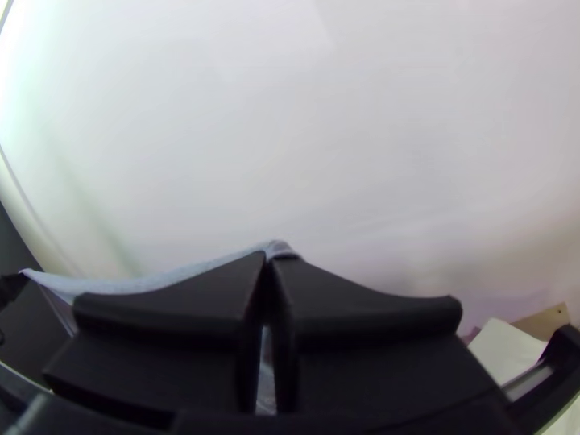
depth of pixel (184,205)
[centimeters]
54.2 centimetres

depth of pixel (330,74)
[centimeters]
33.7 centimetres

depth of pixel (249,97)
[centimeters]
38.2 centimetres

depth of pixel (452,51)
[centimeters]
27.3 centimetres

